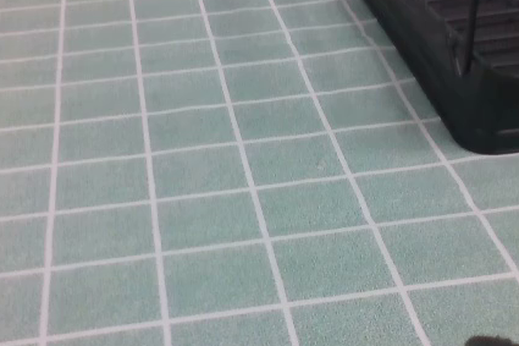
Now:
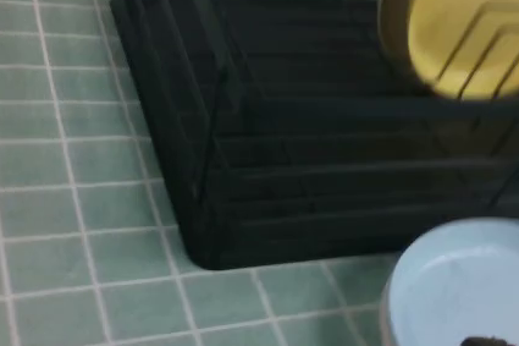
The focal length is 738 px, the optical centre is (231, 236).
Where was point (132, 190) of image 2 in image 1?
[380, 91]
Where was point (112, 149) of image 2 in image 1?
[352, 60]
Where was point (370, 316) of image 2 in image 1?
out of view
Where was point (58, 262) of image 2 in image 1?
[302, 157]
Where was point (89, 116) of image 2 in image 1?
[323, 39]
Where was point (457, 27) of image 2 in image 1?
out of view
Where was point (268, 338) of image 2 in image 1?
out of view
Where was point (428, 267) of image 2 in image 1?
out of view
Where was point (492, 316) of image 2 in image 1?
out of view
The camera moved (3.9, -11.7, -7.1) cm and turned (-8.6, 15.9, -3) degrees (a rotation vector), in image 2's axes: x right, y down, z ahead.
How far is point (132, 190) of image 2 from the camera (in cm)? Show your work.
Match in image 1: (380, 91)
Lens distortion: small
With the camera's turn undone = (380, 91) rotated by (8.6, -15.9, 3) degrees = (185, -22)
Disparity in y = -22 − 190 = -212 px
Pixels from centre = -22 − 236 = -258 px
Depth = (focal length × move down − pixels from centre × move ahead) ÷ disparity = (738 × (-11.7) − (-258) × (-7.1)) ÷ (-212) = (-8634.6 − 1831.8) ÷ (-212) = -10466.4 ÷ (-212) = 49.4 cm
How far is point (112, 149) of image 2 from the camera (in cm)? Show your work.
Match in image 1: (352, 60)
Lens distortion: small
With the camera's turn undone = (352, 60) rotated by (8.6, -15.9, 3) degrees = (159, -59)
Disparity in y = -59 − 149 = -208 px
Pixels from centre = -59 − 236 = -295 px
Depth = (focal length × move down − pixels from centre × move ahead) ÷ disparity = (738 × (-11.7) − (-295) × (-7.1)) ÷ (-208) = (-8634.6 − 2094.5) ÷ (-208) = -10729.1 ÷ (-208) = 51.6 cm
